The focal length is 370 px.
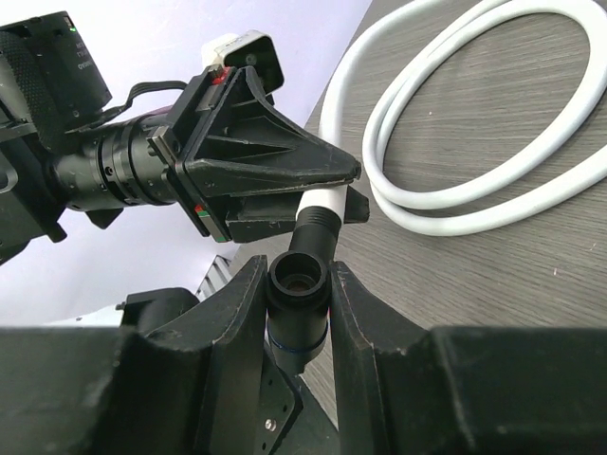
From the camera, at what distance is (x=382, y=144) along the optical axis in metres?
0.39

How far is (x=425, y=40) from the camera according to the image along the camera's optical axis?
1.412ft

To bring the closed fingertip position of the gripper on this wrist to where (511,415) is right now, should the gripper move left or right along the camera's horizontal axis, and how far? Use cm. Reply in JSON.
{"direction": "right", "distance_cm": 1.9}

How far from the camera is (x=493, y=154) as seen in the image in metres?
0.28

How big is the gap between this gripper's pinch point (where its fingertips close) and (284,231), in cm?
5.8

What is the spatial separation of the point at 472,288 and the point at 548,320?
0.05m

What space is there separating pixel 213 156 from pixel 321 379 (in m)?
0.23

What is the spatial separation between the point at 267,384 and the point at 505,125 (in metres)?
0.32

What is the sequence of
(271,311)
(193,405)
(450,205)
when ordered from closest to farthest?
1. (193,405)
2. (271,311)
3. (450,205)

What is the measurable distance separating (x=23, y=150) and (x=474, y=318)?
0.30m

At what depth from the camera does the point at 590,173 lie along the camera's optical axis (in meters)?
0.20

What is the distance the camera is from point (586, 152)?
0.731ft

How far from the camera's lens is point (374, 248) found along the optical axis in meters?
0.35

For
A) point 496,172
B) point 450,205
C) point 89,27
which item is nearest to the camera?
point 496,172

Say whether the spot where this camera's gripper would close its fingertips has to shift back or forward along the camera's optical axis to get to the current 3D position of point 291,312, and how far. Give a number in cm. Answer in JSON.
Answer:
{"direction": "back", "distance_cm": 2.2}

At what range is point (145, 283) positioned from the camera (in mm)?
653

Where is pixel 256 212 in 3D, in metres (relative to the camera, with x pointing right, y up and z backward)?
(-0.026, 0.008, -0.202)

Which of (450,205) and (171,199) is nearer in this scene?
(171,199)

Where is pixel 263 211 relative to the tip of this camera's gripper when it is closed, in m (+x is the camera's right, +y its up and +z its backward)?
(-0.020, 0.026, -0.051)

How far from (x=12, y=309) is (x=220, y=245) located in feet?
1.10

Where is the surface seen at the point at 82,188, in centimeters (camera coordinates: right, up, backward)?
(-14.1, 2.5, -23.3)

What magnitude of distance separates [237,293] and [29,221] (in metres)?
0.20

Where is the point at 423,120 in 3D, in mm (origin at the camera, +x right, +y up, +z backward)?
(118, 106, -368)

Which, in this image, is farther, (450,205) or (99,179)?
(450,205)

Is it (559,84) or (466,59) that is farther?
(466,59)

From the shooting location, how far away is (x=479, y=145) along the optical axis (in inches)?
11.66

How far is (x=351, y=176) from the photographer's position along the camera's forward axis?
0.17 m
